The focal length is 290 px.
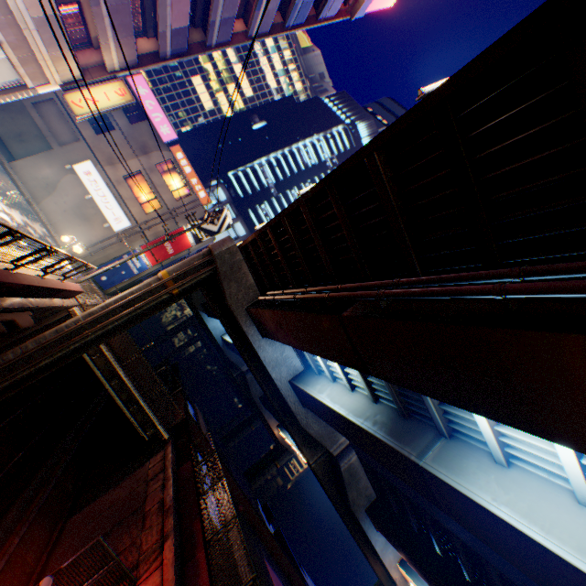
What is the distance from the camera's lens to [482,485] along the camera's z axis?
7.59 metres

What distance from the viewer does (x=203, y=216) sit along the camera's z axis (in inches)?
1141

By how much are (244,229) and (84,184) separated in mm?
35095

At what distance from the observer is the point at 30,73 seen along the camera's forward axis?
14.7 metres

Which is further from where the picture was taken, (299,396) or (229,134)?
(229,134)

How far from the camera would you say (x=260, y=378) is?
19391mm

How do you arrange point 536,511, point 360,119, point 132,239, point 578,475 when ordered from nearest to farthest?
point 578,475
point 536,511
point 132,239
point 360,119

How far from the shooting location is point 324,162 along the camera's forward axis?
218 feet

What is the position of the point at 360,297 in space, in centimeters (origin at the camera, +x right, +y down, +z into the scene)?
(176, 11, 767)

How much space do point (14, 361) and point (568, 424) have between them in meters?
19.4

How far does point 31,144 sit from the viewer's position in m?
27.1

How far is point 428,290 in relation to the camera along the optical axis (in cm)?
564

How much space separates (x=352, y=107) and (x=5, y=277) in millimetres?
78782

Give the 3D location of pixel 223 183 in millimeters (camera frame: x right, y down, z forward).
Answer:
(-13530, -21414, 57344)

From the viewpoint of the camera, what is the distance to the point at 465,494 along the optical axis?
300 inches

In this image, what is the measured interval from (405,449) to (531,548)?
12.0 ft

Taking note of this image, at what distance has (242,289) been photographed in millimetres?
17609

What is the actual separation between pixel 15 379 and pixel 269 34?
2622 centimetres

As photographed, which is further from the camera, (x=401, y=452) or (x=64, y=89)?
(x=64, y=89)

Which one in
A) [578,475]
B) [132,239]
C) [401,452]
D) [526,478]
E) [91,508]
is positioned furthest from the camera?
[132,239]

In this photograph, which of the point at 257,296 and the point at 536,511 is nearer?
the point at 536,511

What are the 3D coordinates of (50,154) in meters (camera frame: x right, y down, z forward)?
(-19.81, -11.35, 23.97)

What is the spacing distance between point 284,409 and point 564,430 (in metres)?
17.5
